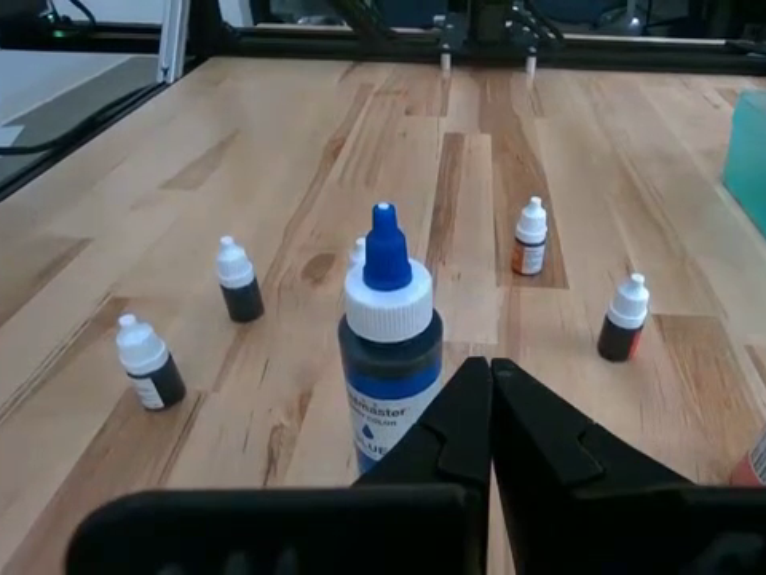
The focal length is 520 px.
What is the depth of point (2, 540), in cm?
19.1
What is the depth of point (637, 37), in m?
0.718
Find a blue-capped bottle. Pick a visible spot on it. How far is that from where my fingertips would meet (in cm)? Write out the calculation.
Where the fingertips would meet: at (494, 378), depth ≈ 10.9 cm
Blue-capped bottle: at (391, 325), depth ≈ 15.6 cm
Forward = object depth - fingertip depth = 15.6 - 10.9 = 4.7 cm
Right of the fingertips ≈ -2.6 cm
Down from the fingertips ≈ -0.8 cm
Total distance = √(forward² + right² + down²) = √(4.7² + (-2.6)² + (-0.8)²) = 5.4 cm
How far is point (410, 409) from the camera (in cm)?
17.2
